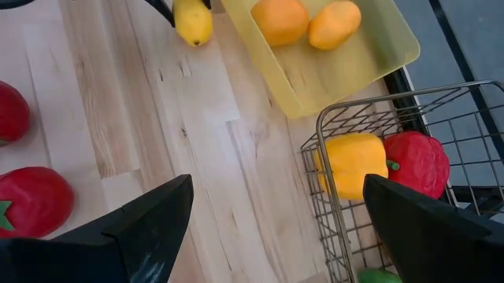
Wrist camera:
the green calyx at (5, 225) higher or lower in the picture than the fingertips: lower
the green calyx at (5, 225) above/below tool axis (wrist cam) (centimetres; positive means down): 8
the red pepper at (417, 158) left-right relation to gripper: right
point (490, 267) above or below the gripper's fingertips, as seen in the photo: below
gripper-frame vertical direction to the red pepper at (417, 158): down
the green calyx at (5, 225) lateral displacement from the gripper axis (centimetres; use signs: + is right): -22
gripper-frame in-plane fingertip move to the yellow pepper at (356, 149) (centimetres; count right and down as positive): 10, 5
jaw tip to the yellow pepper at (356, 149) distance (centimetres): 19
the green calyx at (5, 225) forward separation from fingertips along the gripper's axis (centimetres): 8
